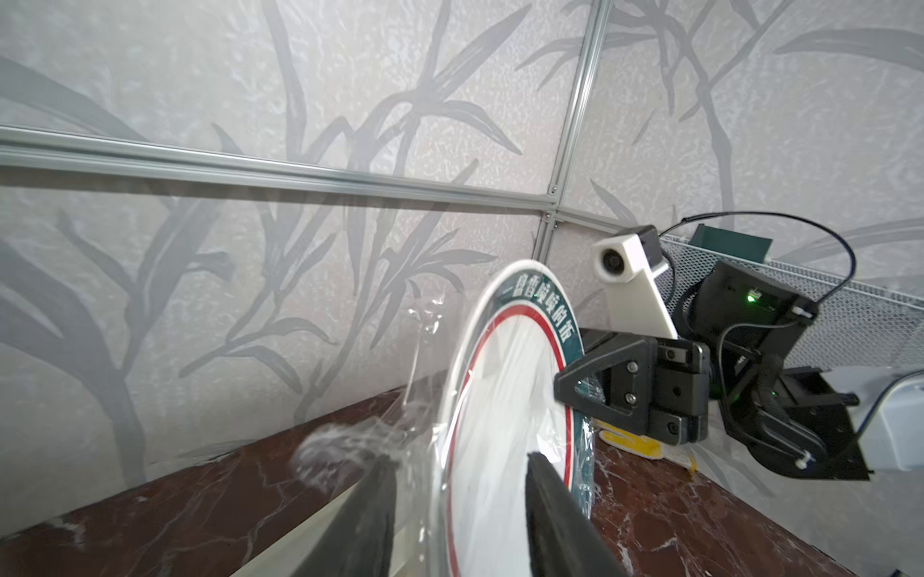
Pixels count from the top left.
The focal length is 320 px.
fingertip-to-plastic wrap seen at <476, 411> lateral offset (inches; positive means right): 0.3
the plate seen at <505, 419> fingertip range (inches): 2.9
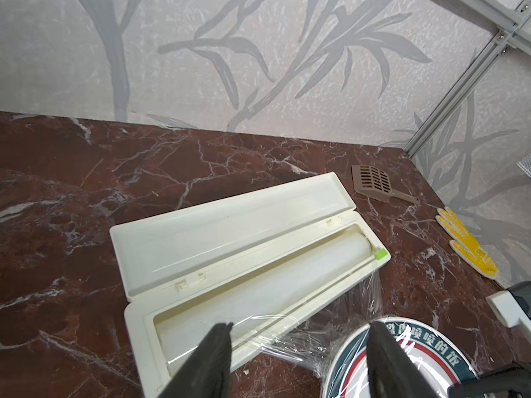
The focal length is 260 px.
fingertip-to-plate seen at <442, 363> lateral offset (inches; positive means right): 6.5
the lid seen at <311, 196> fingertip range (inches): 13.4
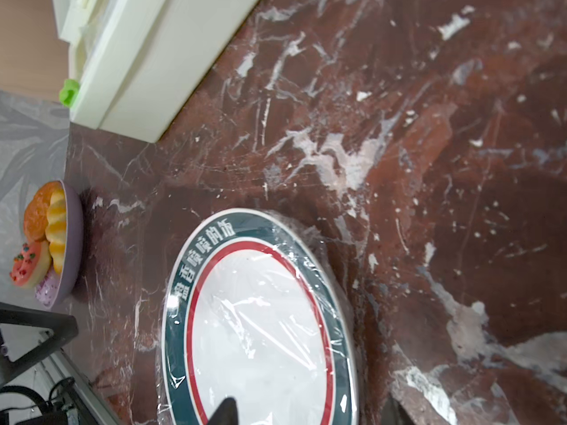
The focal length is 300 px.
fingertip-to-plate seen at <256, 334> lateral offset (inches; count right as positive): -1.4
